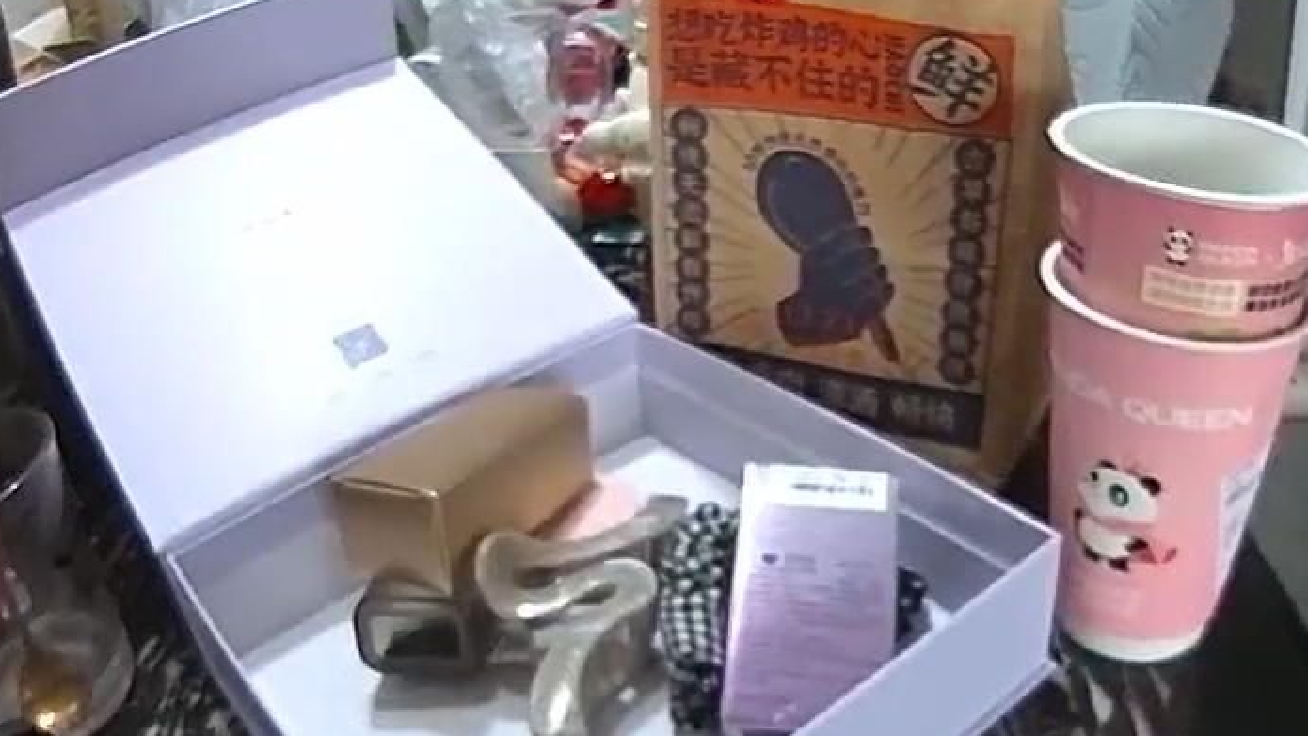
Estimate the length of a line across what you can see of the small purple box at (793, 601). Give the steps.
True span ≈ 5.0 cm
Edge pixels: (730, 597), (894, 609)
Apparent span = √((894 - 730)² + (609 - 597)²) = 164 px
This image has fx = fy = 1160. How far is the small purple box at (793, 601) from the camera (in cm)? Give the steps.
Distance from the camera = focal length × true span / apparent span = 1160 × 5.0 / 164 = 35.4 cm
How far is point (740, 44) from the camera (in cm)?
39.6
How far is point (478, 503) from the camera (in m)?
0.37
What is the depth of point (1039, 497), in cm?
47.2
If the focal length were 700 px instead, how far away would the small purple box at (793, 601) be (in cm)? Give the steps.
Distance from the camera = focal length × true span / apparent span = 700 × 5.0 / 164 = 21.3 cm
